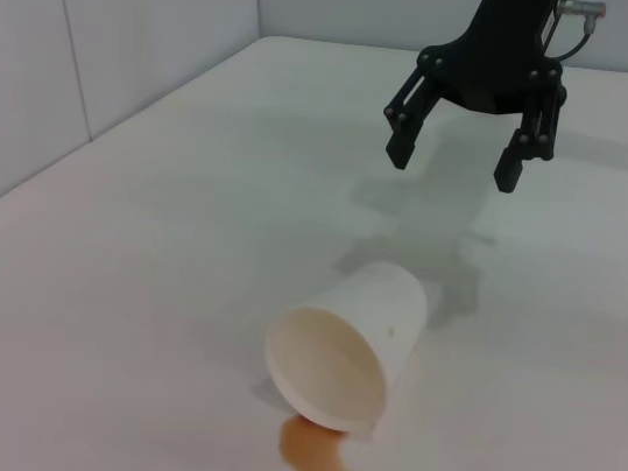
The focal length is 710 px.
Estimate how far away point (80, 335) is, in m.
0.434
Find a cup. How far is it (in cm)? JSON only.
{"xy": [346, 343], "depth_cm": 35.4}
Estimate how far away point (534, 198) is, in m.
0.594
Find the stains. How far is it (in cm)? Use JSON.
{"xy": [311, 448], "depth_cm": 36.1}
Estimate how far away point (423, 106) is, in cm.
41.6
